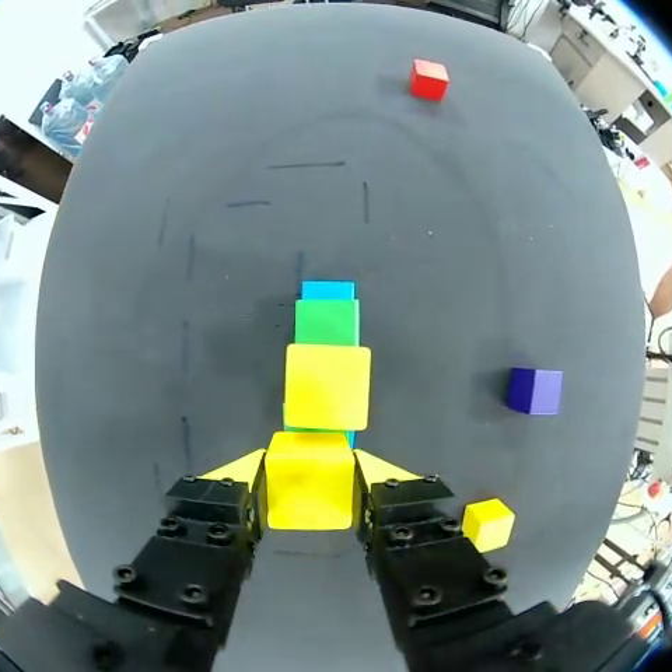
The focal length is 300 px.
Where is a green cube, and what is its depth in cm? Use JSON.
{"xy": [325, 321], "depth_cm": 13.3}
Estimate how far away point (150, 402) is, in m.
0.204
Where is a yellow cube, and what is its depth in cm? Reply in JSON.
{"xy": [328, 377], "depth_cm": 10.3}
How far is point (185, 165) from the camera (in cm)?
21.1
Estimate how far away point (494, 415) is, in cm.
17.9
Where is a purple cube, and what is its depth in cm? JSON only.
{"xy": [536, 388], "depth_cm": 14.9}
